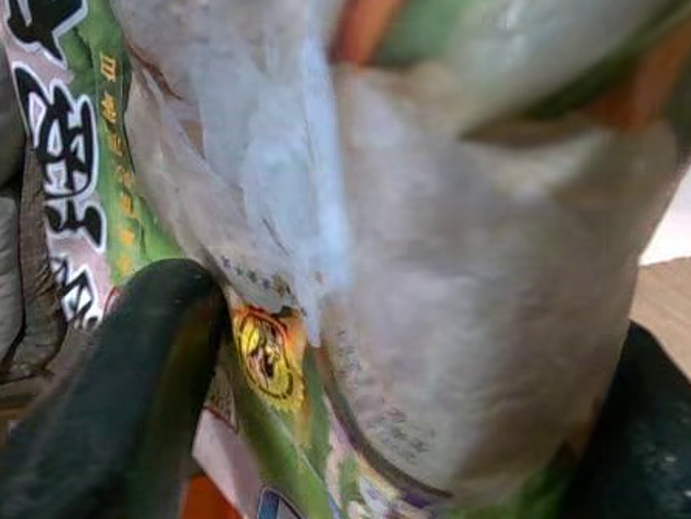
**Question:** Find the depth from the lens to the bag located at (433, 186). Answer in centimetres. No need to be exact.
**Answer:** About 5 centimetres.

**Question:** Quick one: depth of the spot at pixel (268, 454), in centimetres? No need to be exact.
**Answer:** About 9 centimetres.

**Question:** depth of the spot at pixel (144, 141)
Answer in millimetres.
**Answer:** About 100 millimetres.

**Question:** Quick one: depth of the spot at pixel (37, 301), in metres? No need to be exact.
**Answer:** About 0.87 metres.

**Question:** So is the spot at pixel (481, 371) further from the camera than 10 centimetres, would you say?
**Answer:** Nope.

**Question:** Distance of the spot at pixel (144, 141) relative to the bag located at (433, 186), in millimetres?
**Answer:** About 65 millimetres.

